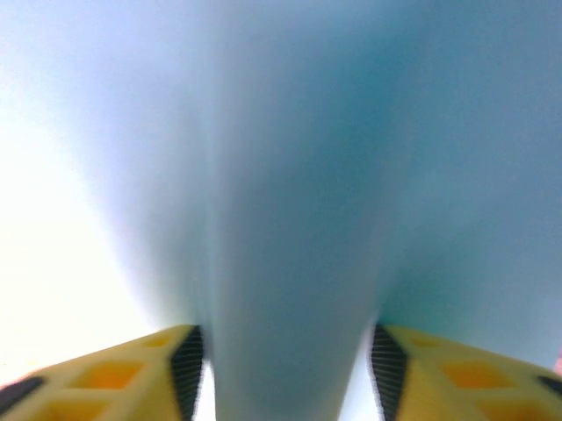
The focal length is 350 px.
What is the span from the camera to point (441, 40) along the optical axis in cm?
6.2

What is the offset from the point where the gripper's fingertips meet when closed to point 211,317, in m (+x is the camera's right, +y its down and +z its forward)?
(-0.021, -0.006, 0.000)

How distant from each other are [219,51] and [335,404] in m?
0.100

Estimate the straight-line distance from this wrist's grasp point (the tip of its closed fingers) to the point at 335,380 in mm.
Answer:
19

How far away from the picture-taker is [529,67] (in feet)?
0.205

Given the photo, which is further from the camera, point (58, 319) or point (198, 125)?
point (58, 319)

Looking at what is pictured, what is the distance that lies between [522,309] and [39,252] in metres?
0.125

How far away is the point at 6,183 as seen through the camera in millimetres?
84

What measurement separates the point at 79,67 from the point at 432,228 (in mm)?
83

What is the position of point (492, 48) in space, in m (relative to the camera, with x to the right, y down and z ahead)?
(0.038, -0.030, 0.062)

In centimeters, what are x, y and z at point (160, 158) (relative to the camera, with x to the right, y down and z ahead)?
(-2.7, -1.3, 7.7)

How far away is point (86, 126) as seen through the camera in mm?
76

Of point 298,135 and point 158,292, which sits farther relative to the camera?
point 158,292

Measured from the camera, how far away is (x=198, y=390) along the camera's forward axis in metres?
0.090

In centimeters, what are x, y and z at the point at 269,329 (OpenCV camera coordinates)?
(-0.3, 3.0, 9.1)

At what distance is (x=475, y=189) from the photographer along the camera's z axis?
73mm

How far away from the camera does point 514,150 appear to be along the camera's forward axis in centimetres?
6.9

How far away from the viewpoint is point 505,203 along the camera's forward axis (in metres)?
0.074

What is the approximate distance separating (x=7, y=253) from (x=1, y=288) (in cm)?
1.4

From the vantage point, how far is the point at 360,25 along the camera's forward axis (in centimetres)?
6.2

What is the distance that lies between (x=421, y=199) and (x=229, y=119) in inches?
1.75

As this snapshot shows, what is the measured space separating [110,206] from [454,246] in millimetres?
83

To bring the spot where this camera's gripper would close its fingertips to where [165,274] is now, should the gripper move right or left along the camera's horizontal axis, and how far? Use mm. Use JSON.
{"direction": "left", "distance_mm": 32}

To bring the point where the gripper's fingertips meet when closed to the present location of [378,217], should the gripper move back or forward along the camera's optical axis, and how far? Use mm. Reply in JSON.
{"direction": "back", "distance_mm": 18}
